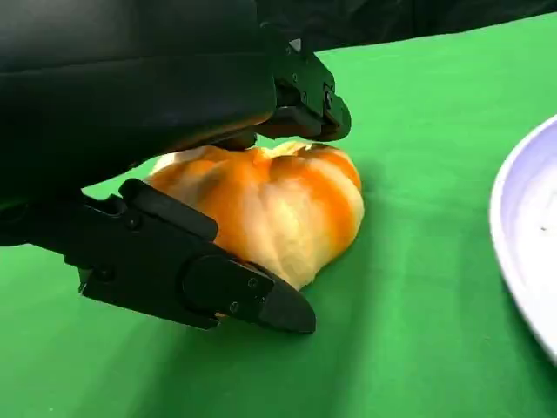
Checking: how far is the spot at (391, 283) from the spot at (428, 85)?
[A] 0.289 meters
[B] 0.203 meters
[B] 0.203 meters
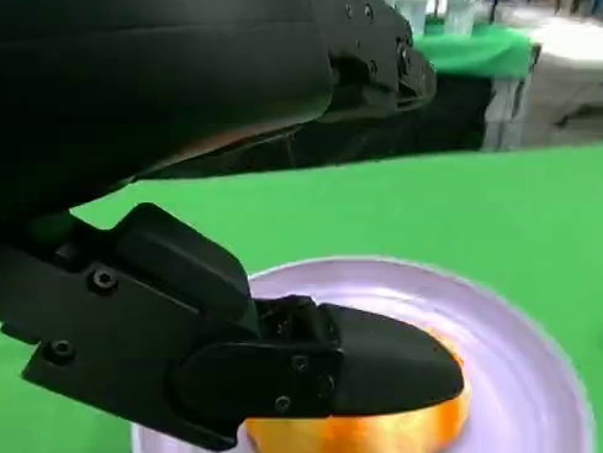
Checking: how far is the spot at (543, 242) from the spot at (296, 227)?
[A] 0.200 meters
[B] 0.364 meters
[A] 0.200 meters
